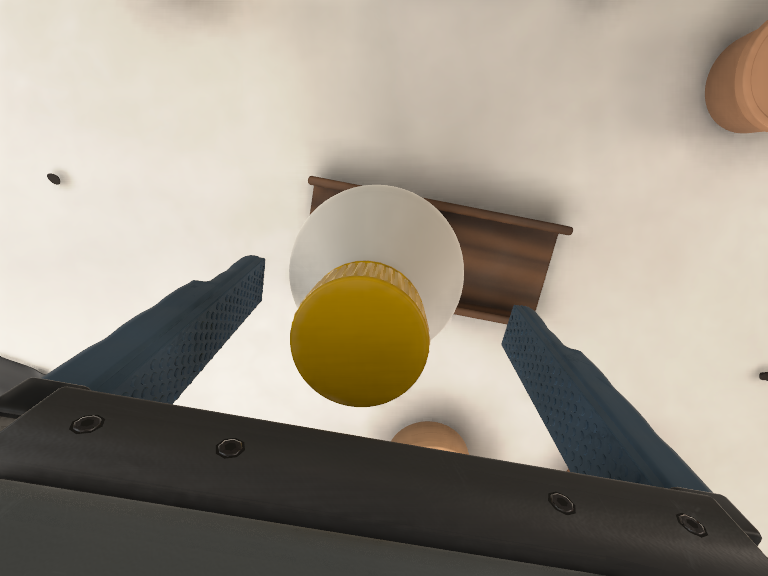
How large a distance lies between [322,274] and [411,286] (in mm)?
41

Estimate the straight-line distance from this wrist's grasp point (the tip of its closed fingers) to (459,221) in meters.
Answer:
0.200

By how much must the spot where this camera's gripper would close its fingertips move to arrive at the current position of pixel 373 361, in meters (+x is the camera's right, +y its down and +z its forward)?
(-0.004, 0.012, -0.101)

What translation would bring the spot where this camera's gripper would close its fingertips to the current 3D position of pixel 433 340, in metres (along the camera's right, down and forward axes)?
(0.051, 0.048, 0.213)

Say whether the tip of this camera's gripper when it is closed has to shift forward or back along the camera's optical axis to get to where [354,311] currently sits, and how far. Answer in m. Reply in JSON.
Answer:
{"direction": "back", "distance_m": 0.104}

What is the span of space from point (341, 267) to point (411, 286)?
0.022 metres

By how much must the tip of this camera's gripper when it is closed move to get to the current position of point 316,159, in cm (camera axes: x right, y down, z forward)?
(-6.6, -13.1, 17.3)

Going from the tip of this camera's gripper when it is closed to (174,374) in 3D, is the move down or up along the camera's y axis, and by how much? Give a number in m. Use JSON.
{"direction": "down", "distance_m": 0.019}

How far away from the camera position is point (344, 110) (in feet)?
1.215

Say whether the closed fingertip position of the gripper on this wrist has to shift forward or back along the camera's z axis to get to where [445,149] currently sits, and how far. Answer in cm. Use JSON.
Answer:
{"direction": "forward", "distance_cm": 16.7}

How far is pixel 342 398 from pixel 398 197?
97 millimetres

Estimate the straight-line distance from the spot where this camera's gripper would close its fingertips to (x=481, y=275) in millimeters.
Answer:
208

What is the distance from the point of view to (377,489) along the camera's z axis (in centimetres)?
6.5

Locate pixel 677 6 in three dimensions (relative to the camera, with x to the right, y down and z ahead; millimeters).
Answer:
(252, -242, 342)

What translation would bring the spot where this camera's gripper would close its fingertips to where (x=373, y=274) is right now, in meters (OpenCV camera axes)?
(-0.004, -0.011, -0.101)

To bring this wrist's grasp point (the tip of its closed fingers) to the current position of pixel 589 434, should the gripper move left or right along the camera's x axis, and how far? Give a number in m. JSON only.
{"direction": "right", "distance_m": 0.062}

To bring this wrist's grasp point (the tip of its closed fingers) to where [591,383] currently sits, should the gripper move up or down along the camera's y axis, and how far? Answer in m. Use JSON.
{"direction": "down", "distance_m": 0.026}

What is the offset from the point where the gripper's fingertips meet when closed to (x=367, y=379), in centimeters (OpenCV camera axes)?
(-0.6, 1.7, -10.0)

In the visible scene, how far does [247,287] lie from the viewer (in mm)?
179

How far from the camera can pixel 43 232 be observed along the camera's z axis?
0.407 metres
